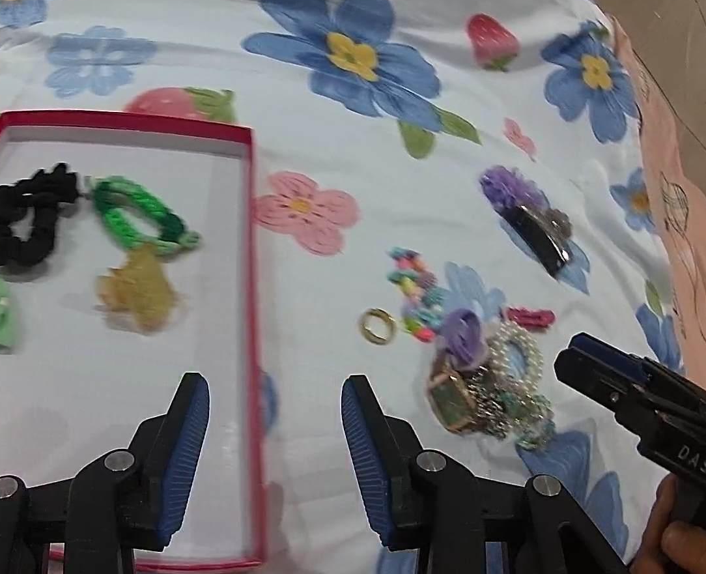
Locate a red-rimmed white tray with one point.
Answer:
[244,258]

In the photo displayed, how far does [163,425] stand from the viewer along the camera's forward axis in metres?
0.090

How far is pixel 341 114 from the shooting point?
375 mm

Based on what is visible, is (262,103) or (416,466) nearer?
(416,466)

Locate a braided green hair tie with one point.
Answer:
[144,219]

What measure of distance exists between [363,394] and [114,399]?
5.16 inches

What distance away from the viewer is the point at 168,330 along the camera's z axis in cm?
19.6

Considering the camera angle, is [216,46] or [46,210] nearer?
[46,210]

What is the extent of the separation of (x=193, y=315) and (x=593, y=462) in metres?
0.308

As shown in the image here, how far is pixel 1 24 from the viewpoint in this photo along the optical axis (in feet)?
0.726

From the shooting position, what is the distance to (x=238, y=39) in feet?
1.236

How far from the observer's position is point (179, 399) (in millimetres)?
101

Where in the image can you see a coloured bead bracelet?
(414, 290)

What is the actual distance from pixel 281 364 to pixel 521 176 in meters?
0.375

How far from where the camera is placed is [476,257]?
1.144 ft

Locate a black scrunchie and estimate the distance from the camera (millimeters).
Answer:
(27, 222), 181 millimeters

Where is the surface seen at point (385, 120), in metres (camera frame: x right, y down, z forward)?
(0.039, -0.174, 0.399)

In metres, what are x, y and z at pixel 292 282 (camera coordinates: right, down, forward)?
(-0.038, -0.003, 0.249)

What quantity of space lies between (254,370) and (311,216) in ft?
0.472

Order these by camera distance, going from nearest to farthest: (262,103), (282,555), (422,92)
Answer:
(282,555), (262,103), (422,92)

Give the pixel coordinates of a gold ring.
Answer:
(378, 324)

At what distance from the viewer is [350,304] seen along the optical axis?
0.849 ft

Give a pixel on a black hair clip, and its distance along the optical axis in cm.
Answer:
(531,219), 40.7 cm
